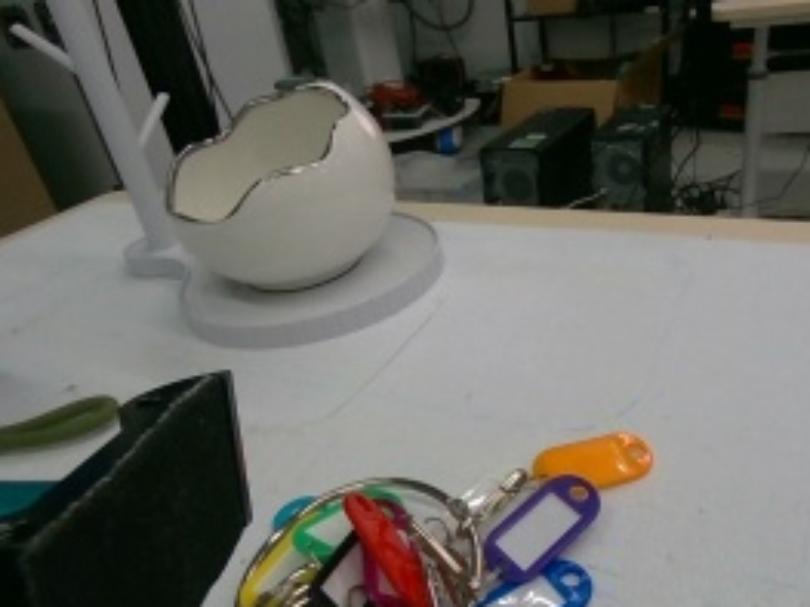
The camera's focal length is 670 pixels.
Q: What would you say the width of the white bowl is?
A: 0.123 metres
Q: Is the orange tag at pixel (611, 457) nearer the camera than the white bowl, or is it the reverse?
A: The orange tag
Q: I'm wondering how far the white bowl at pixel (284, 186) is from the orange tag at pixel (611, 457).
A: 0.213 metres
